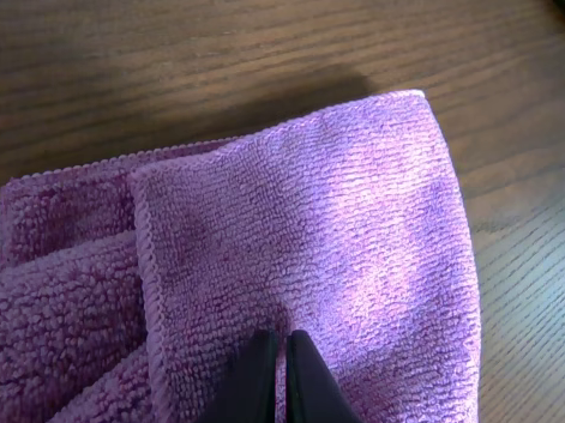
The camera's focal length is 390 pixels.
which one closer to camera, the spot at [533, 312] or the spot at [119, 24]? Use a full sentence.
=> Of the spot at [533, 312] and the spot at [119, 24], the camera is closer to the spot at [119, 24].
Find the depth of the spot at [348, 265]. Give it in centimetres. Use a full sentence.
=> The camera sees the spot at [348, 265] at a depth of 11.0 cm.
Looking at this photo, what's the depth of the spot at [347, 54] in centimetres? Use a full sentence.
=> The z-distance from the camera to the spot at [347, 54] is 18.0 cm.
how far apart the spot at [188, 326] and the spot at [533, 312]
Give it in centimetres. Use a full sentence.
=> Going straight from the spot at [188, 326] to the spot at [533, 312] covers 19.1 cm.
Compare the depth of the spot at [188, 326] and the spot at [67, 36]. Which is farther? Use a full sentence.
=> From the camera's viewpoint, the farther of the spot at [188, 326] and the spot at [67, 36] is the spot at [67, 36].
